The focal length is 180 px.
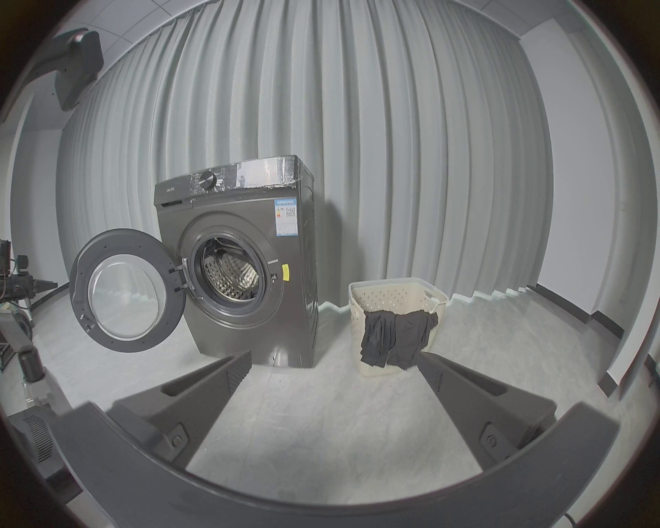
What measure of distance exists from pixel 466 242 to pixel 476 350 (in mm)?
745

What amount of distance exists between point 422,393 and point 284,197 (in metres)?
0.897

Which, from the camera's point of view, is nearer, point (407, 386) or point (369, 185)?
point (407, 386)

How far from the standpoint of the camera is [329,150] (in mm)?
947

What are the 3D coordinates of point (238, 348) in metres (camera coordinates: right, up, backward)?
(-0.412, -0.380, -0.705)

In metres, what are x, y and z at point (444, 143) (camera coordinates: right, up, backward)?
(0.711, 0.756, -0.866)

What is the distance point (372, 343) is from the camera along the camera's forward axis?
1.791 ft

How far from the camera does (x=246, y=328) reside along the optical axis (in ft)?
2.175

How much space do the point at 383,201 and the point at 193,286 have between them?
1068mm

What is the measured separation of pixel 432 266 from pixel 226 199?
1.243 meters

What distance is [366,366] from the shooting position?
0.672 metres

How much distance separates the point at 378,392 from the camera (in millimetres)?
619

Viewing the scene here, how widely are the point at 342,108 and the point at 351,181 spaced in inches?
17.34

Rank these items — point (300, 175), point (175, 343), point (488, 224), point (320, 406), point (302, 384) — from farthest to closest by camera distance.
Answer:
point (488, 224) → point (175, 343) → point (302, 384) → point (320, 406) → point (300, 175)

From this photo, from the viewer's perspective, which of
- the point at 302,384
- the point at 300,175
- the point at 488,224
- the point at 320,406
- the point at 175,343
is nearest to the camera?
the point at 300,175

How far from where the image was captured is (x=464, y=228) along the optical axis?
1.036 meters

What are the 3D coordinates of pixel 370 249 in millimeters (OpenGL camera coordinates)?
(259, 92, -1133)

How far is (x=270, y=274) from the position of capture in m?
0.588

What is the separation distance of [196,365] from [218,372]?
3.233 ft

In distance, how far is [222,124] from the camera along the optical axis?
846 millimetres

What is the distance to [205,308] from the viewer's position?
2.151 feet

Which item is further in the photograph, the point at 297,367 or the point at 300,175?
the point at 297,367

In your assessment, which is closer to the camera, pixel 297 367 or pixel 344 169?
pixel 297 367
